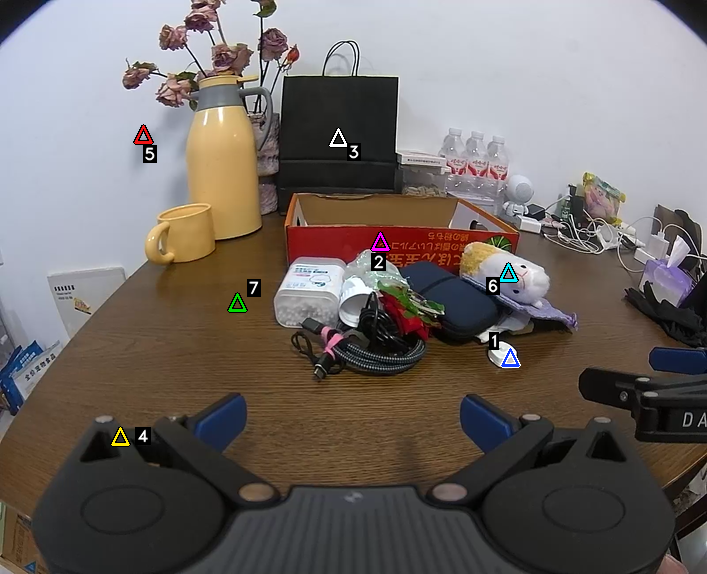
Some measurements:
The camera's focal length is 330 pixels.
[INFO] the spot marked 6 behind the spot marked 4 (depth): 24.3 cm.
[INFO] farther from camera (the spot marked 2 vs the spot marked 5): The spot marked 5.
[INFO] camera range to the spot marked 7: 37.1 cm.
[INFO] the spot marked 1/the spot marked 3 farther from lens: The spot marked 3.
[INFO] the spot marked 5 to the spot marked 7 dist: 70.5 cm.
